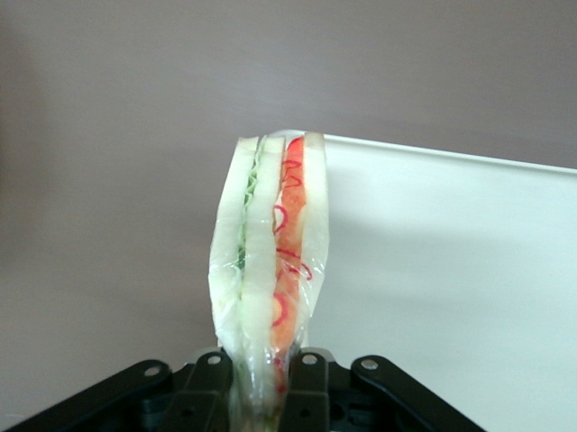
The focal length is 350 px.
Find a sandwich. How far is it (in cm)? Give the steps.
Location: (270, 261)
Opposite edges: (208, 275), (321, 287)
Apparent span = sqrt((321 - 208)^2 + (287 - 275)^2) = 114 px
Physical span: about 4.4 cm
Distance = focal length * physical span / apparent span = 350 * 4.4 / 114 = 13.5 cm
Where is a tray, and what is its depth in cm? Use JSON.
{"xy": [451, 270], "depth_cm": 29.1}
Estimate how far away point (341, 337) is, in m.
0.308
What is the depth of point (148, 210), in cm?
30.2
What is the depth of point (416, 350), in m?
0.306
